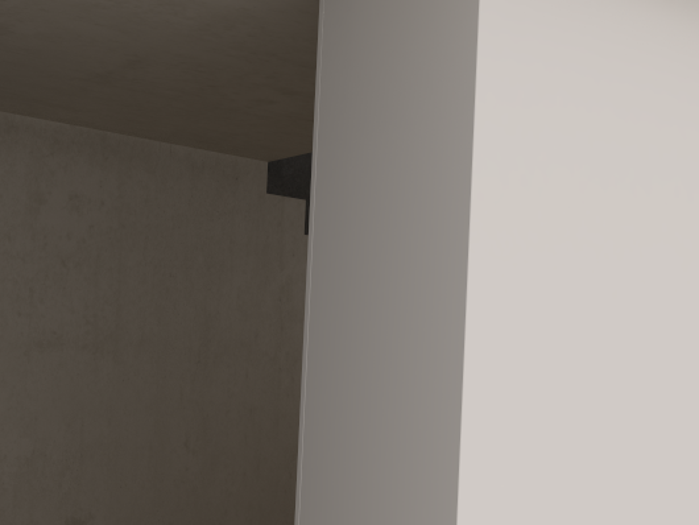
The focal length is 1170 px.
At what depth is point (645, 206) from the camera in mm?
3034

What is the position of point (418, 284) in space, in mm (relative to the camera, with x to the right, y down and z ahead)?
(161, 52, 2745)

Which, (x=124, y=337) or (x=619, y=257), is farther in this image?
(x=124, y=337)

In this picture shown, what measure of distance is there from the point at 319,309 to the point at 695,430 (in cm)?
105

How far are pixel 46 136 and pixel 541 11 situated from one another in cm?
299

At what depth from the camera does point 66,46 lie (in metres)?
4.07

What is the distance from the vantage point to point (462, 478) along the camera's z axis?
258 centimetres

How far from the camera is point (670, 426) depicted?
3.06 metres

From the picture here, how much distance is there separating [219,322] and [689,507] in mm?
3067

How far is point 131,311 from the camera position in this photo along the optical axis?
5.42m

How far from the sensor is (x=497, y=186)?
270 centimetres

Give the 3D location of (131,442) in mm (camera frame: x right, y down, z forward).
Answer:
(-1018, 838, 5372)

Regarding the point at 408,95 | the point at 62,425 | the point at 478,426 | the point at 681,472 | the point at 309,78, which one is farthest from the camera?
the point at 62,425

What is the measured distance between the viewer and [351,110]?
3.01 metres

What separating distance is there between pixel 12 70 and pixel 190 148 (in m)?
1.38

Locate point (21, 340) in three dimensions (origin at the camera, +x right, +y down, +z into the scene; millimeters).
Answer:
(-1438, 343, 5066)

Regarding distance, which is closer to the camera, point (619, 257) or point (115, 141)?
point (619, 257)

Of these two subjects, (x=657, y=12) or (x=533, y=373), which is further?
(x=657, y=12)

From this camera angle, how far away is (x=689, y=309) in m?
3.13

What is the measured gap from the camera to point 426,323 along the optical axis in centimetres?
271

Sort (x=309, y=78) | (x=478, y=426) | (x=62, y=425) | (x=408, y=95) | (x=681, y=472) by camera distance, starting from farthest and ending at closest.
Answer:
1. (x=62, y=425)
2. (x=309, y=78)
3. (x=681, y=472)
4. (x=408, y=95)
5. (x=478, y=426)

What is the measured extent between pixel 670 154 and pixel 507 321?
2.47ft

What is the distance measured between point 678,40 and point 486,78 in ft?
2.43
